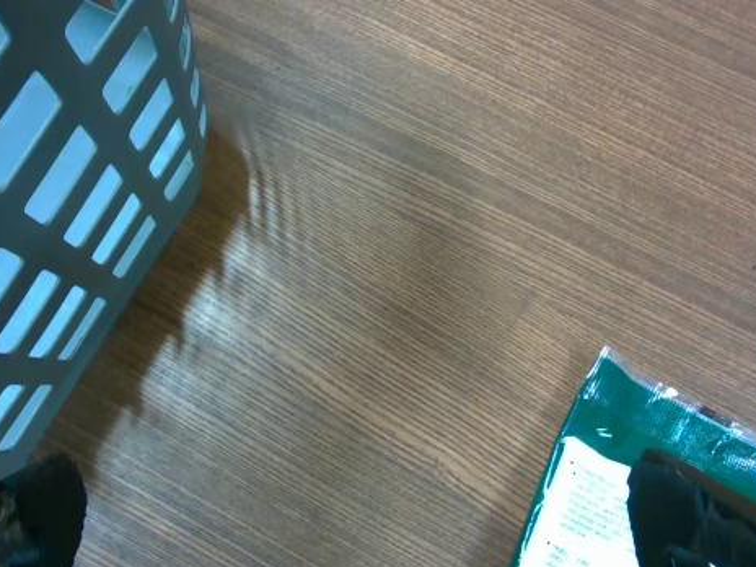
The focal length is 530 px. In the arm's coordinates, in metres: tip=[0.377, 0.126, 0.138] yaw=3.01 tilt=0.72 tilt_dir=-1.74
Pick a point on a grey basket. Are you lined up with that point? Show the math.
Grey basket: at (23, 111)
Going straight down, the gripper lands at: (347, 454)
Gap right in the image ≈ -0.078 m
Gap up in the image ≈ 0.080 m
Image right, in the arm's axes = (cos(yaw), sin(yaw)) = (cos(3.01), sin(3.01)) = (-0.991, 0.131)
Image up, in the arm's axes = (-sin(yaw), cos(yaw)) = (-0.131, -0.991)
Move = gap right × image right + gap up × image up = -0.078 × (-0.991, 0.131) + 0.080 × (-0.131, -0.991) = (0.067, -0.089) m
Goal = tip + move = (0.377, 0.126) + (0.067, -0.089) = (0.444, 0.037) m
Length of the move = √(0.067² + (-0.089)²) = 0.111 m
Lined up (within 0.02 m)? 0.111 ≥ 0.02, so no
